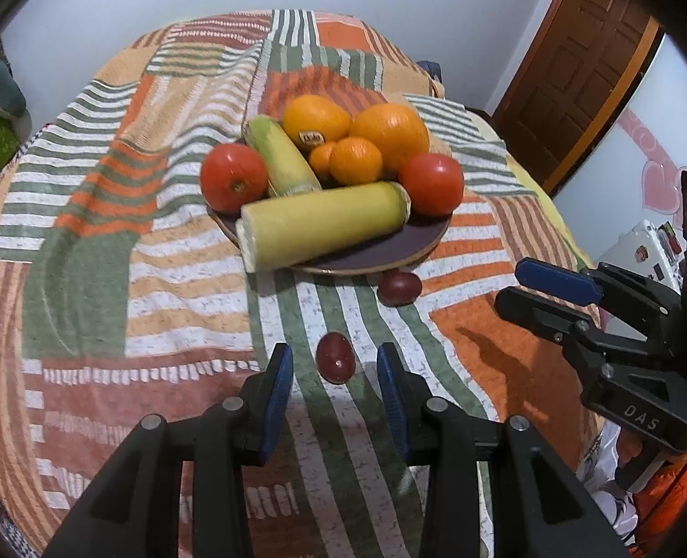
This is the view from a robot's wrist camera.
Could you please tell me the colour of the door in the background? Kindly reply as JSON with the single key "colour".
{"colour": "brown"}
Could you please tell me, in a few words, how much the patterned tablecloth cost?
Can't tell from the photo.
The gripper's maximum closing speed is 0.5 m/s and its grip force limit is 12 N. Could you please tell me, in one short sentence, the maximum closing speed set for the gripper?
The maximum closing speed is 0.5 m/s.
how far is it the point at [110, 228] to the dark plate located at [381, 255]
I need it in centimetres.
about 20.4 cm
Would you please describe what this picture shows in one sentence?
A black two-fingered gripper is held over a table with a patchwork cloth, where two small dark red oval objects lie near a dark plate of round red and orange items and yellowish-green cylindrical pieces.
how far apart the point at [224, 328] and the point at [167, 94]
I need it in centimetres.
about 32.6 cm
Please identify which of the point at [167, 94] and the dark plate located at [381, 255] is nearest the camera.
the dark plate located at [381, 255]
